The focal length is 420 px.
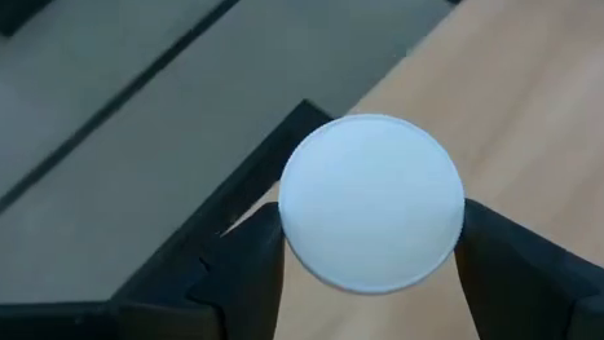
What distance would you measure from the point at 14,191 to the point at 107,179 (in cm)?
43.8

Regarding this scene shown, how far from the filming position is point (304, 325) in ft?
0.85

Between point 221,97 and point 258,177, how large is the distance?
0.90 m

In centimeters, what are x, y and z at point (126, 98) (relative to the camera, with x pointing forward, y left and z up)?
(179.5, 73.9, 30.1)

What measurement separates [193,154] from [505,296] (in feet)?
5.15

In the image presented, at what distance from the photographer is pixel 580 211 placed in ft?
0.79

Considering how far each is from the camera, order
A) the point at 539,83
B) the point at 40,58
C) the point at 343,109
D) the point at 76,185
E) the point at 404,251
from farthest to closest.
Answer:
1. the point at 40,58
2. the point at 76,185
3. the point at 343,109
4. the point at 539,83
5. the point at 404,251

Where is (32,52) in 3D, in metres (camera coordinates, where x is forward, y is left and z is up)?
(2.105, 1.324, 0.582)

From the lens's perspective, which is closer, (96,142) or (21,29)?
(96,142)

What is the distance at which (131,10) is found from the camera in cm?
202.7

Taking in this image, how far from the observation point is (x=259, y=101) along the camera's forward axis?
159.7cm

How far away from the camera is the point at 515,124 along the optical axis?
27.1 centimetres

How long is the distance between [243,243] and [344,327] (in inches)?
7.55

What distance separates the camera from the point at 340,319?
0.836ft

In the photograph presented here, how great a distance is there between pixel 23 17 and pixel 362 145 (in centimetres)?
268.4

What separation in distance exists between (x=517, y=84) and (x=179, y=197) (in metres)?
1.38

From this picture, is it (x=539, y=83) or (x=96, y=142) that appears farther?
(x=96, y=142)

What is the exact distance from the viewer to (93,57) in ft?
6.44

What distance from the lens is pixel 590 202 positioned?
239 mm

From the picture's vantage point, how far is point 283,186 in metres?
0.10

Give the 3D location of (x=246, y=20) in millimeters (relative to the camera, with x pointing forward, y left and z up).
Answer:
(1784, 237, 644)

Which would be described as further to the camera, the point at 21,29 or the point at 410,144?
the point at 21,29

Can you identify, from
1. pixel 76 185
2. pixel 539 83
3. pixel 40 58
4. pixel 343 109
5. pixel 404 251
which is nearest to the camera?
pixel 404 251
